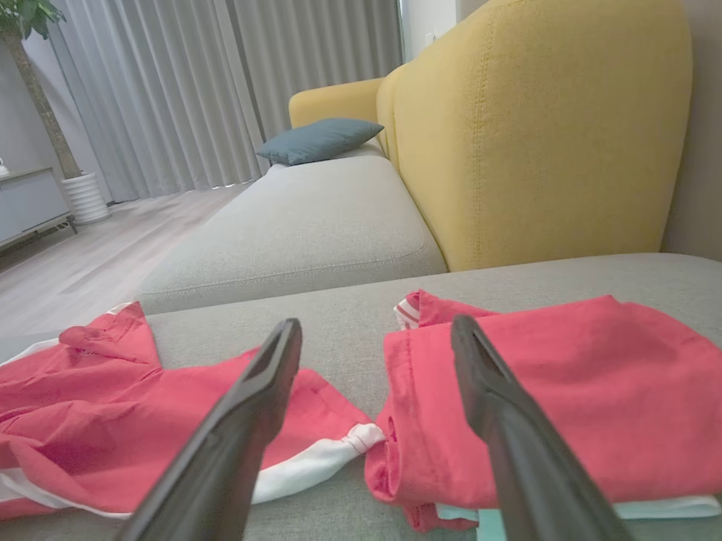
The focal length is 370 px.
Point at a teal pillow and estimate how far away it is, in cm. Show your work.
Pixel: (315, 142)
Opposite edges: (264, 158), (376, 123)
Span in pixels = √((376 - 264)² + (158 - 123)²) = 117 px
Actual span ≈ 53.8 cm
Distance = focal length · actual span / span in pixels = 370 · 53.8 / 117 = 170.1 cm
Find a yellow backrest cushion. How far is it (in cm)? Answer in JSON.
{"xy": [540, 102], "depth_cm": 44.5}
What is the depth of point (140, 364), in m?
0.31
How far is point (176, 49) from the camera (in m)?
3.12
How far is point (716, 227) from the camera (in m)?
0.47
